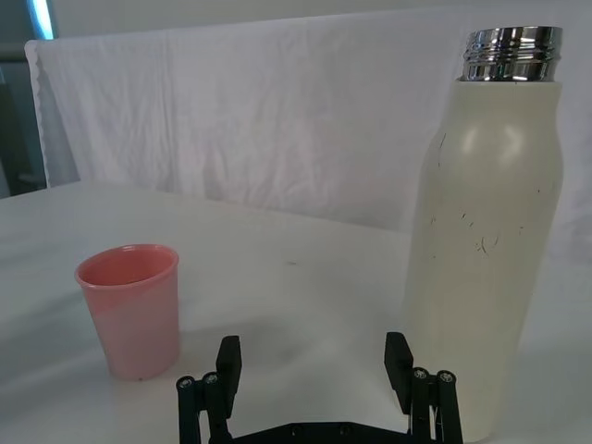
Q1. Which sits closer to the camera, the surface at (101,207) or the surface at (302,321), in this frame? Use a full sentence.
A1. In the depth comparison of the surface at (101,207) and the surface at (302,321), the closer one is the surface at (302,321).

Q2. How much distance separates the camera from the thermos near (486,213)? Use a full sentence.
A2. Seen from the camera, the thermos near (486,213) lies at a depth of 6.5 inches.

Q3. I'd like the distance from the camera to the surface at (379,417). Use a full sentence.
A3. The distance from the camera to the surface at (379,417) is 9.3 inches.

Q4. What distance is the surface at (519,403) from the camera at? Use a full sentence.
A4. In camera coordinates, the surface at (519,403) has a depth of 9.7 inches.

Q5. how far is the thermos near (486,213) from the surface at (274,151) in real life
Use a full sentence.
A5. Measured in 3D, the distance from the surface at (274,151) to the thermos near (486,213) is 21.0 inches.

